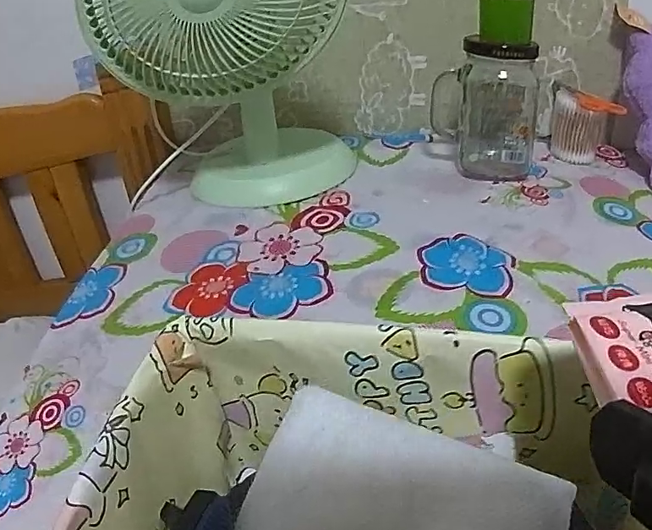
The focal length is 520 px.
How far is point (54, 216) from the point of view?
0.693 meters

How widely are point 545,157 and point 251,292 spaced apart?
0.378 metres

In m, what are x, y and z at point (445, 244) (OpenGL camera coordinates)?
(0.093, 0.017, -0.404)

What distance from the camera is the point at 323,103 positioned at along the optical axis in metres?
0.618

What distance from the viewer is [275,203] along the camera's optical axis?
48.6cm

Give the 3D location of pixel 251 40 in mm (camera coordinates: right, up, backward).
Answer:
(-59, 173, -371)

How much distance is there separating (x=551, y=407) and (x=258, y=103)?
418 mm

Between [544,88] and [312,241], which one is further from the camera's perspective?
[544,88]

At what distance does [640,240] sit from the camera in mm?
397

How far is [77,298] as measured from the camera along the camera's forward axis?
399 mm

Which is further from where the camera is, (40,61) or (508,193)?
(40,61)

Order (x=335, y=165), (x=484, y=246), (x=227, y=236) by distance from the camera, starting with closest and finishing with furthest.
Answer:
1. (x=484, y=246)
2. (x=227, y=236)
3. (x=335, y=165)

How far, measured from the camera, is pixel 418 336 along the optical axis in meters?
0.173

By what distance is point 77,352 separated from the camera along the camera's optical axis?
0.340 meters

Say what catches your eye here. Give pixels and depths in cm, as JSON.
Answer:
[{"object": "yellow cartoon-print fabric bin", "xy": [374, 365], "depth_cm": 18.0}]

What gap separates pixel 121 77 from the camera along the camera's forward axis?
0.400m

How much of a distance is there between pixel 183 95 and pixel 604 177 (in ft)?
1.402

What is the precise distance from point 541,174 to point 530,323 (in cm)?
25.2
